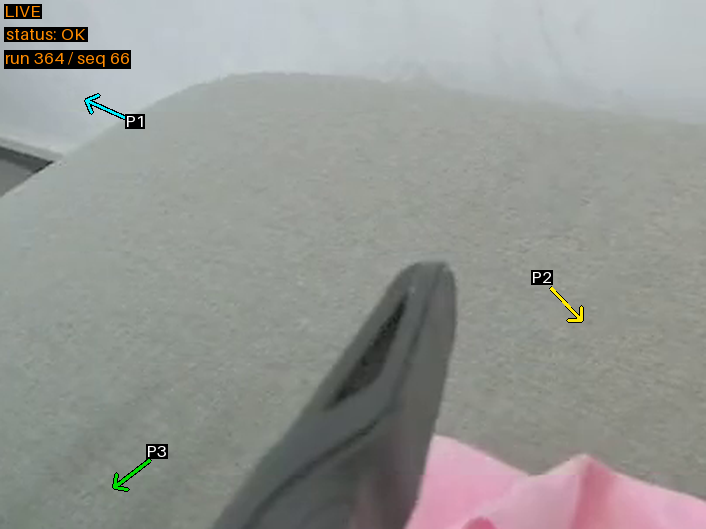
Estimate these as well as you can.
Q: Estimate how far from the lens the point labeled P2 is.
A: 323 mm.
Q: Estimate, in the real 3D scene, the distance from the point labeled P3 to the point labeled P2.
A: 176 mm.
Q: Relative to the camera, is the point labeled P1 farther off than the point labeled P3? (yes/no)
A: Yes.
